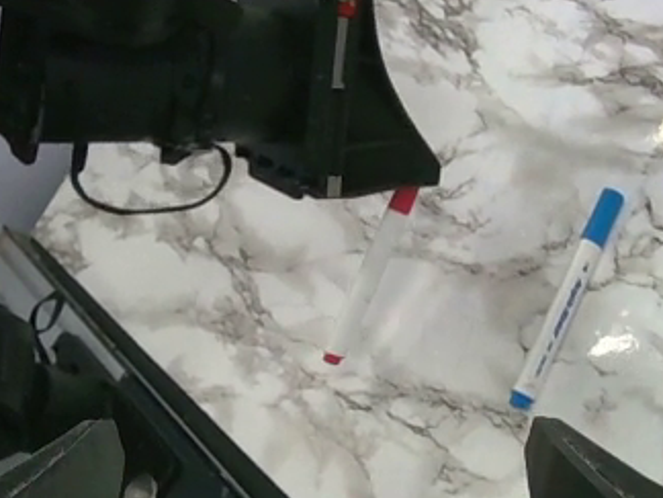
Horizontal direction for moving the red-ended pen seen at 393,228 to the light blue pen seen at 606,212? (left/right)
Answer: Right.
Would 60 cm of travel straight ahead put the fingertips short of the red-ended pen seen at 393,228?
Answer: No.
